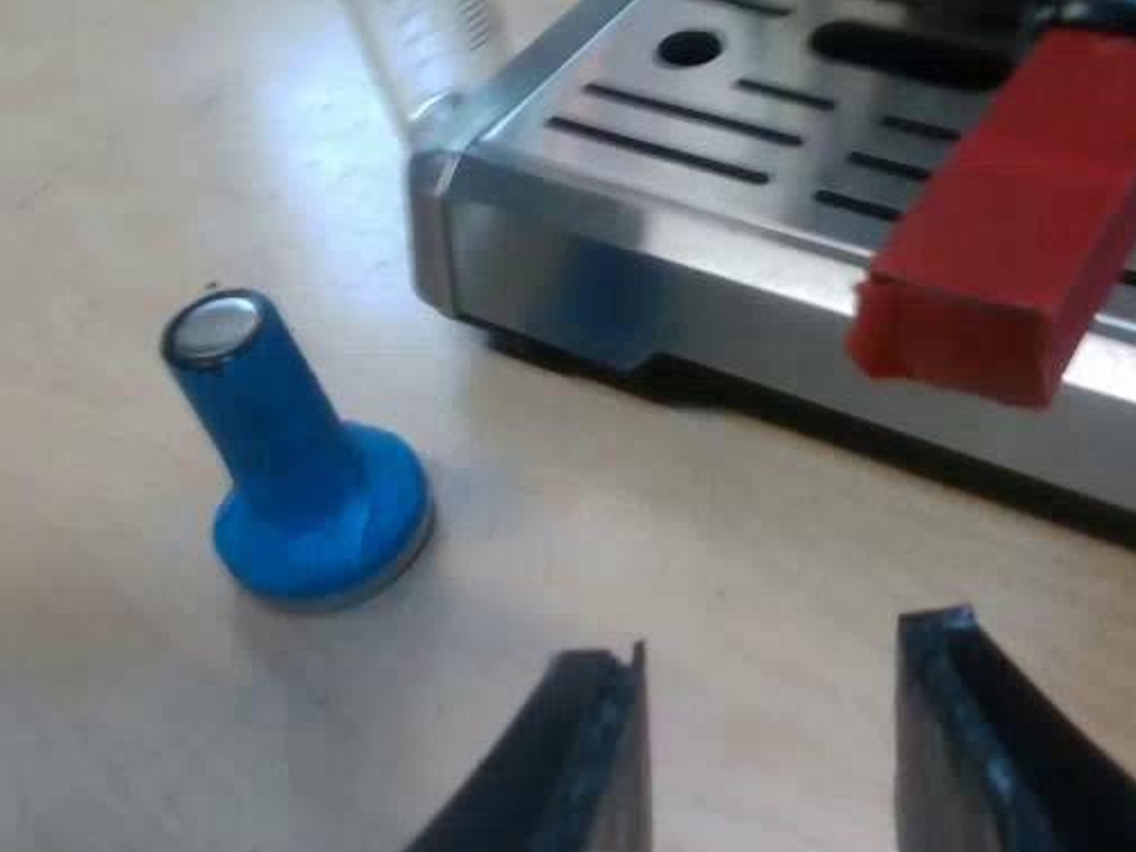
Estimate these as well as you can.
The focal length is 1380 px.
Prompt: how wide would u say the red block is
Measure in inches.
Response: 0.9 inches.

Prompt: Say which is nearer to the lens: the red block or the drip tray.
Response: The red block.

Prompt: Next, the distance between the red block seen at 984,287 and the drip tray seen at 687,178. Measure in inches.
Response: 7.8 inches.

